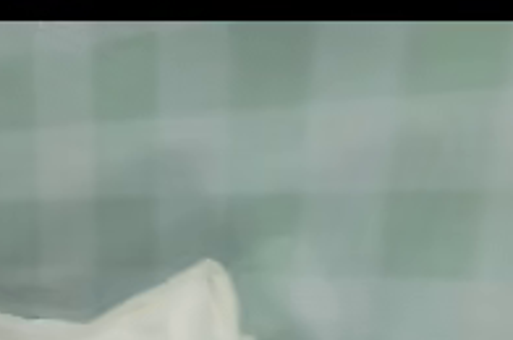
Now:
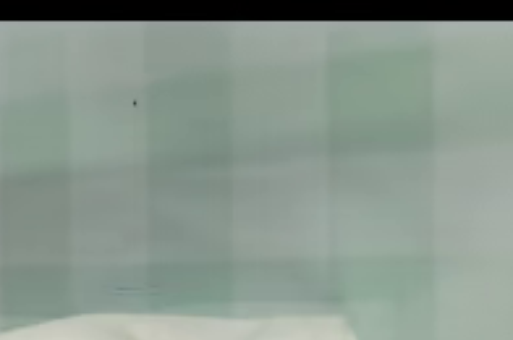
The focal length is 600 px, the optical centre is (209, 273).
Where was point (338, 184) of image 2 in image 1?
out of view
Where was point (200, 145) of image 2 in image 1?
out of view
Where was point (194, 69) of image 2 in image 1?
out of view
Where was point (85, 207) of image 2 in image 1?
out of view
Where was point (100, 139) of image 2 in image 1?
out of view
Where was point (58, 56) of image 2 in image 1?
out of view
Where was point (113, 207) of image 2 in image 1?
out of view
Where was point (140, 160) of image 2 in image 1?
out of view
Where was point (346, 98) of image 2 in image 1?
out of view
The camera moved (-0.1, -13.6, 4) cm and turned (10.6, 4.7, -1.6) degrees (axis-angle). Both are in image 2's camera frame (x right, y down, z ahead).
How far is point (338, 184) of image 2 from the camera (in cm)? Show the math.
Same point in image 1: out of view, so can't triangulate
Depth ≈ 23.8 cm
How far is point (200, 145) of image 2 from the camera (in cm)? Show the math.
Same point in image 1: out of view, so can't triangulate
Depth ≈ 25.7 cm
